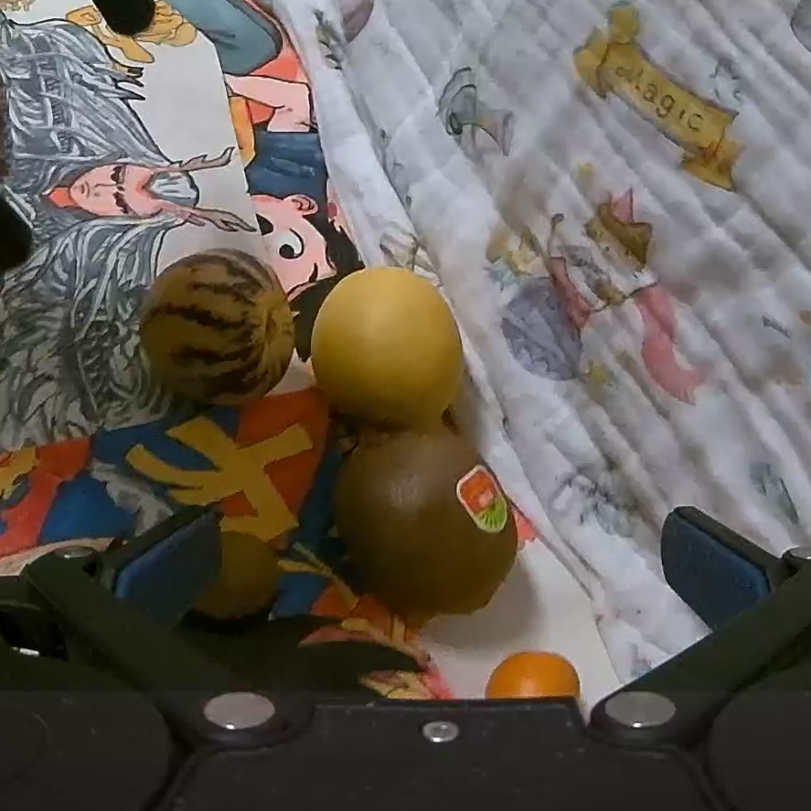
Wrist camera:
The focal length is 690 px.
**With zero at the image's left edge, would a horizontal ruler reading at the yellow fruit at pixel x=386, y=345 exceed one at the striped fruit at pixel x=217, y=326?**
yes

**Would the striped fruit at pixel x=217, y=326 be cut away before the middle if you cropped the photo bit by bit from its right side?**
no

